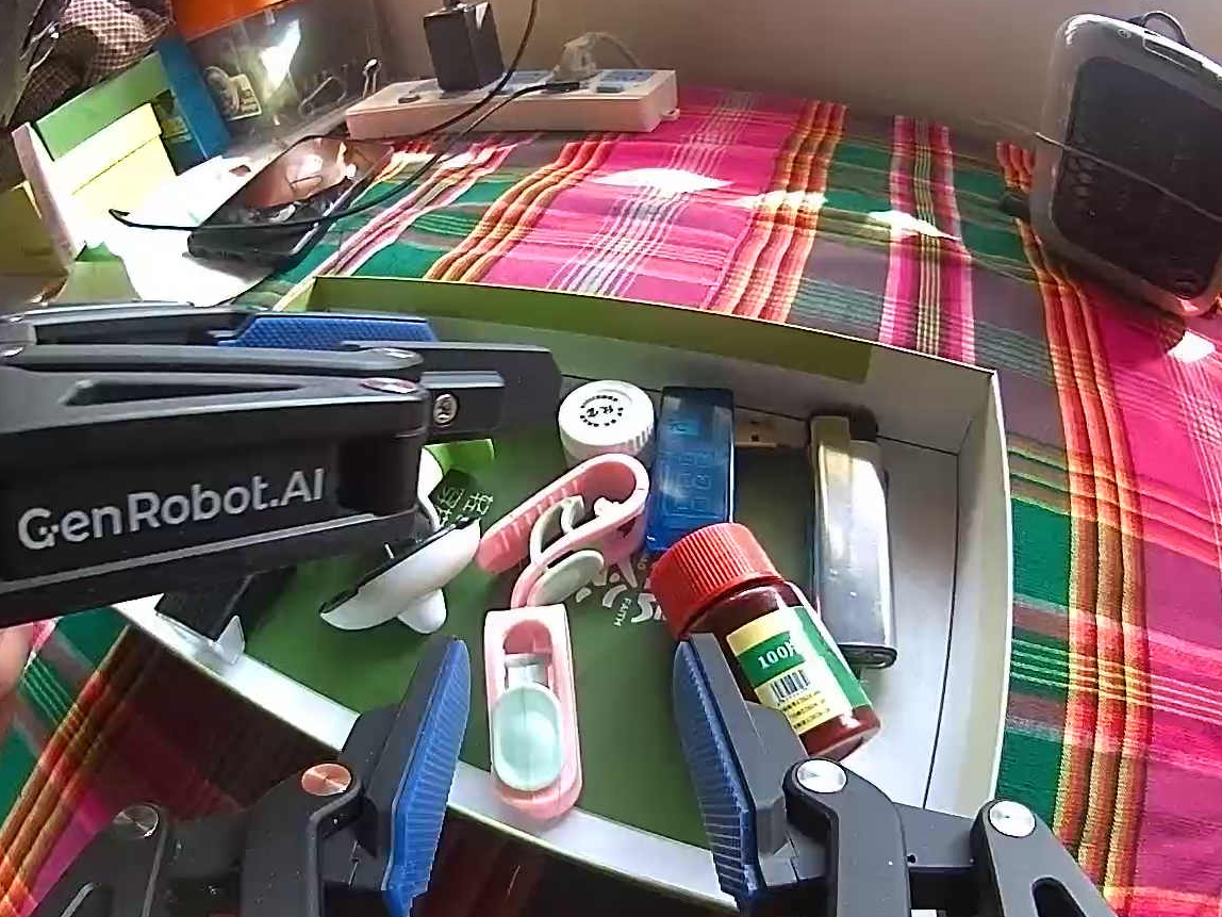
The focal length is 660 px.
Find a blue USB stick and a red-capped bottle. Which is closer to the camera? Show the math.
Blue USB stick: pixel (696, 421), depth ≈ 18.2 cm
Red-capped bottle: pixel (714, 579), depth ≈ 13.4 cm
Comparison: 13.4 < 18.2
Answer: red-capped bottle
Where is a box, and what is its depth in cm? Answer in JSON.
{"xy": [932, 752], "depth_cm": 12.8}
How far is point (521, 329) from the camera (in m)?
0.22
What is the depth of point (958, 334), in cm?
22.0
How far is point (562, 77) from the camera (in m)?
0.40
